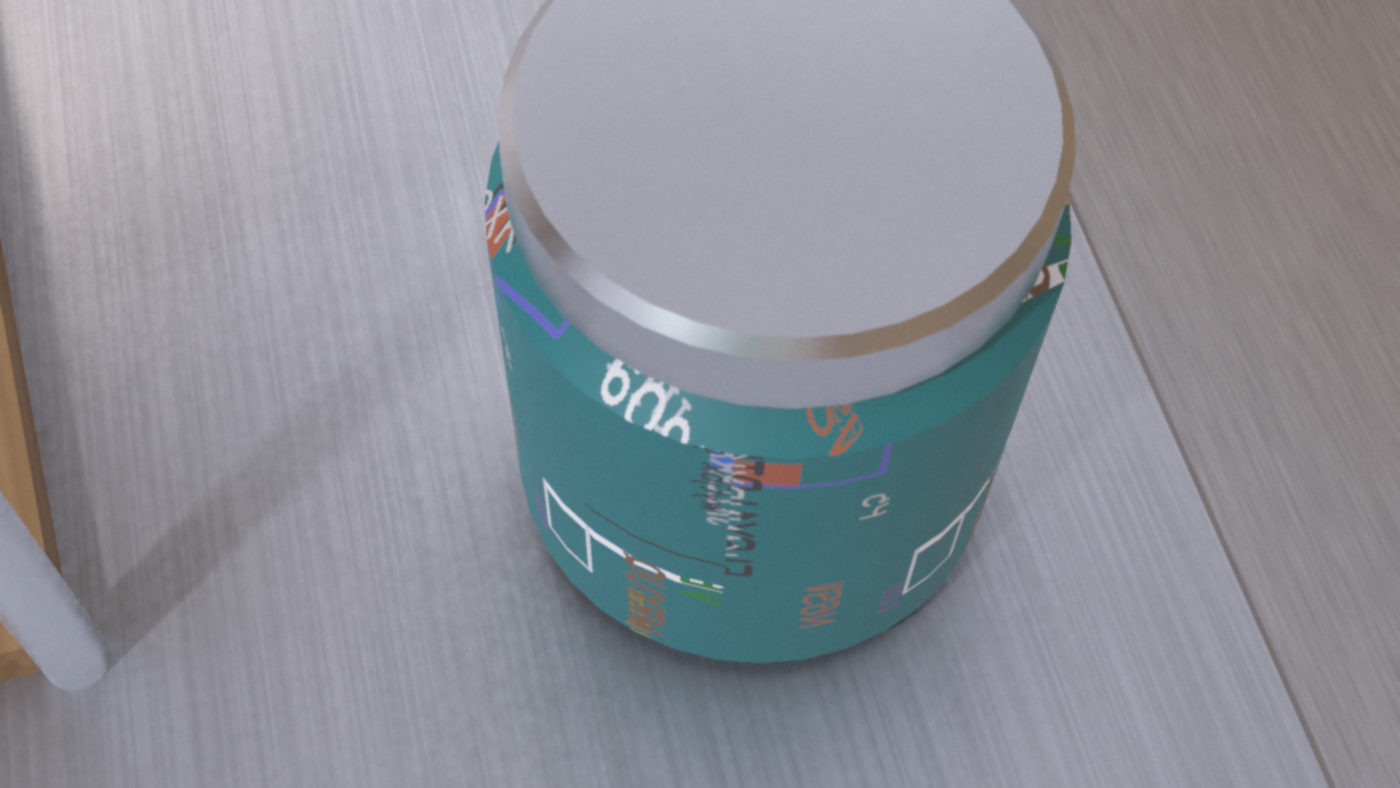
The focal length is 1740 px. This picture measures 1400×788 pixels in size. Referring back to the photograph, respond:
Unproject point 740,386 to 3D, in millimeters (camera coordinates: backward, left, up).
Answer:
(-208, -5, 1)

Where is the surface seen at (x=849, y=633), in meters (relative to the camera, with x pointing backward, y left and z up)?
(-0.271, -0.023, -0.037)

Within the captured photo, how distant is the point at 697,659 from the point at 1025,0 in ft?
4.475

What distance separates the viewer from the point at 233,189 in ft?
1.073

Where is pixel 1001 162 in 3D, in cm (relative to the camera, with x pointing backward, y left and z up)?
(-21.5, -3.7, 2.9)

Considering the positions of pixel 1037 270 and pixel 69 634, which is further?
pixel 69 634

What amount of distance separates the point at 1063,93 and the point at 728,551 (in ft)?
0.249

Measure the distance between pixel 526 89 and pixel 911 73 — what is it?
0.161 feet

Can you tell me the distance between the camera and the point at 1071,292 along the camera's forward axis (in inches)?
12.58

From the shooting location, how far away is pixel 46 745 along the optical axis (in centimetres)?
27.2

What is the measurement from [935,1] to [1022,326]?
0.044m

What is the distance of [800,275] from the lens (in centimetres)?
20.6

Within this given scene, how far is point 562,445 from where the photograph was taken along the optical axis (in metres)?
0.240

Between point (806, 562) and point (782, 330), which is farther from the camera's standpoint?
point (806, 562)

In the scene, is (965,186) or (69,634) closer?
(965,186)

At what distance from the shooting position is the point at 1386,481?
1.317 m

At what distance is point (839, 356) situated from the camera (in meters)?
0.203

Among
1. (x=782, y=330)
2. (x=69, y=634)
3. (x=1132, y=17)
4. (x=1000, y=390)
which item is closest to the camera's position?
(x=782, y=330)

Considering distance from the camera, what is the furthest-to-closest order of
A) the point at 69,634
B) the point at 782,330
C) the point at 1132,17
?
the point at 1132,17, the point at 69,634, the point at 782,330

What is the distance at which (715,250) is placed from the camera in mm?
208

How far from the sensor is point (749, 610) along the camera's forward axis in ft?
0.846

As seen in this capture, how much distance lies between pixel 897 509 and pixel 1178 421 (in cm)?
115.4

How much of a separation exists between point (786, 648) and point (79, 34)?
0.191 meters
